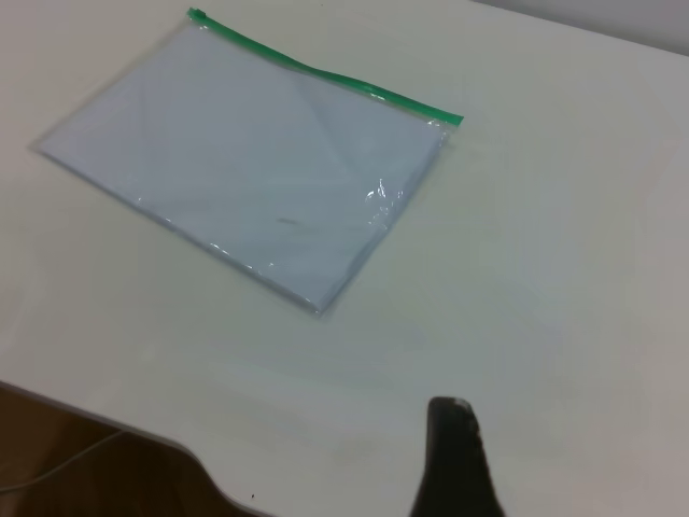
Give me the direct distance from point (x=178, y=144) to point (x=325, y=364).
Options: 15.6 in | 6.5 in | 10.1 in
10.1 in
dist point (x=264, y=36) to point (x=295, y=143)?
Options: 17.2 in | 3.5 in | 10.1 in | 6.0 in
6.0 in
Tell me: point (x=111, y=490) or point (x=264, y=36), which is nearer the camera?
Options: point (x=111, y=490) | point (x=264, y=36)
point (x=264, y=36)
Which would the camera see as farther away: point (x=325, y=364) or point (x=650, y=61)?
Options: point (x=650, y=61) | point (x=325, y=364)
point (x=650, y=61)
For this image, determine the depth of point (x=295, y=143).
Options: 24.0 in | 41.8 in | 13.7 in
24.0 in
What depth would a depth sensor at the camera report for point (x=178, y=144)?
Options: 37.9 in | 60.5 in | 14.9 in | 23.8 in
23.8 in
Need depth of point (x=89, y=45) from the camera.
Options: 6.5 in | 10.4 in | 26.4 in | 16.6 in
26.4 in
